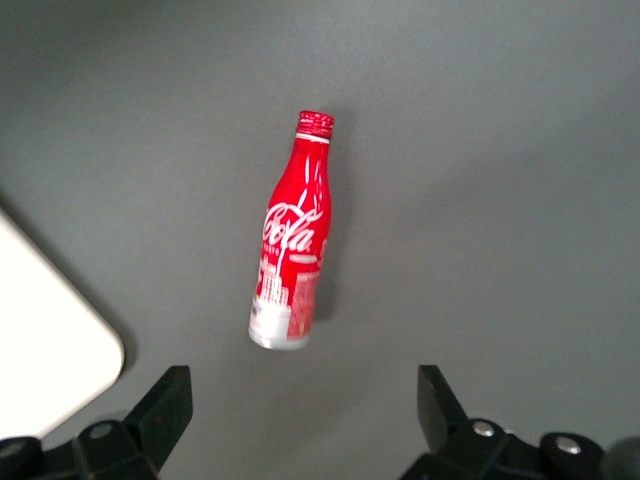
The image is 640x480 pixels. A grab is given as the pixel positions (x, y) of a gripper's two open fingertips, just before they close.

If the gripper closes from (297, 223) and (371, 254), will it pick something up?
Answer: No

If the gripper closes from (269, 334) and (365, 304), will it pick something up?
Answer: No

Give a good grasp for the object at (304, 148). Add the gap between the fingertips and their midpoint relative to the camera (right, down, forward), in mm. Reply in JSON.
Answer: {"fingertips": [[253, 223], [340, 238]], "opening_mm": 72, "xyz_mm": [-23, -8, 317]}

